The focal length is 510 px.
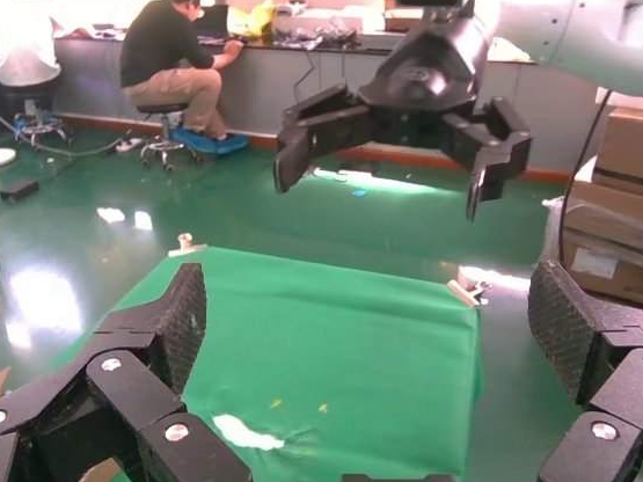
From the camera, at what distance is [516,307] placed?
2.307 metres

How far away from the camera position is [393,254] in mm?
2719

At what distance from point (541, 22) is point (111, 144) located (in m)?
3.964

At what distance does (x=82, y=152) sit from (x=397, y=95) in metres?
4.065

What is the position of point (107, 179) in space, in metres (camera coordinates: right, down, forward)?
(-1.467, -0.424, 3.503)

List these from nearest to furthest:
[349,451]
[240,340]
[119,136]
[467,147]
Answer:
[467,147], [349,451], [240,340], [119,136]

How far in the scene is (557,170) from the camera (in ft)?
10.938

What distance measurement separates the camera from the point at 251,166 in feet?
12.307

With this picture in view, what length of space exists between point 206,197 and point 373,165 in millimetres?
1289

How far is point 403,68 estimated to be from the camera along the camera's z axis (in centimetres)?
37.7

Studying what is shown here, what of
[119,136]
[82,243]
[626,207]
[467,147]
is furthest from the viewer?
[119,136]

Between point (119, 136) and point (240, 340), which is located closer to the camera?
point (240, 340)

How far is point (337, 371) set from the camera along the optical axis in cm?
78.5

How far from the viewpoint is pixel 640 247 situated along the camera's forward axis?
2.072 metres

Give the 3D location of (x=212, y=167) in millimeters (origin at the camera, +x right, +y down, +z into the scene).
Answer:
(-795, -538, 3733)

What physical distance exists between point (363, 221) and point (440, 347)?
2.233m

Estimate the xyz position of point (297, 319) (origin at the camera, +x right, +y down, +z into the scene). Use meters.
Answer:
(-0.043, 0.140, 0.900)

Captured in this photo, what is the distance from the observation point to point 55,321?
2.185 m

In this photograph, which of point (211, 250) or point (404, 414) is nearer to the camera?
point (404, 414)

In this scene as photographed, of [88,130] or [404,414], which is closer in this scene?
[404,414]

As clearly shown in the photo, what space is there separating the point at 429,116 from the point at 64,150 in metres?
4.237

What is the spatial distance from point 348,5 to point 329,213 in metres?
1.640

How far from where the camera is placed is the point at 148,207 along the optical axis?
315.4 centimetres
